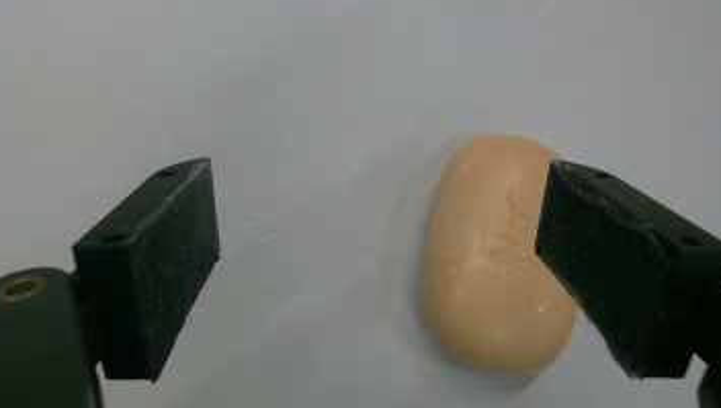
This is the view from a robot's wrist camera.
1. Less than 13 cm from the camera: is that where the surface at (554, 33) is?
no
2. Range to the surface at (576, 93)? In centimetres, please. Number only.
21.9
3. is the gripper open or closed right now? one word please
open
4. how far away is the surface at (320, 335) from the camera in this shot
In centimetres, please. Number only.
16.9
5. For my depth test, please say which of the soap at (490, 259) and the surface at (248, 78) is the farther object.
surface at (248, 78)
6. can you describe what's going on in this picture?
a rounded, peach-orange item that looks like a bar of soap is lying on a plain, pale grey surface. two black gripper fingers come in from the left and right, and the right one partly covers the item.
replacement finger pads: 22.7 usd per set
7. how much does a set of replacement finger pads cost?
a set costs 22.7 usd.
